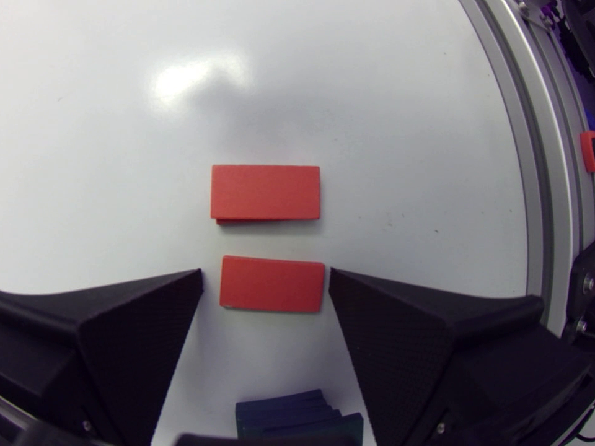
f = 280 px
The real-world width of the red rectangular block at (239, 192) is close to 2.1 centimeters.
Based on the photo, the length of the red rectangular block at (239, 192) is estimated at 4.1 centimeters.
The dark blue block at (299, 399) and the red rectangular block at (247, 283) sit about 6.3 centimeters from each other.
